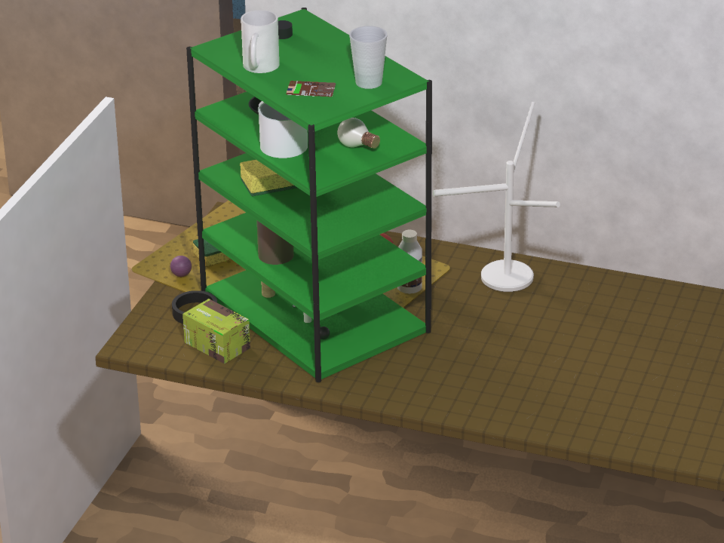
<question>What is the distance between the camera and the cap located at (284,29)? Answer in metres. Digits only.</question>
<answer>4.34</answer>
<question>Depth of the mug located at (280,133) from the viewer? Answer in metres. Digits only.</question>
<answer>4.20</answer>
<question>How far into the scene is the box located at (216,330), counting from the camera? Answer in metres. Digits only.</question>
<answer>4.39</answer>
<question>For this image, determine the depth of the cup located at (368,55). Answer in metres. Digits only.</question>
<answer>4.13</answer>
<question>The spot at (504,378) — depth? Answer in metres. Digits only.</question>
<answer>4.36</answer>
<question>Give me the range from the camera to the spot at (562,352). Answer in metres. Digits only.</question>
<answer>4.43</answer>
<question>For this image, determine the depth of the spot at (482,272). Answer in metres. Digits only.</question>
<answer>4.66</answer>
<question>what depth is the spot at (500,275) at
Answer in metres. Digits only.</question>
<answer>4.64</answer>
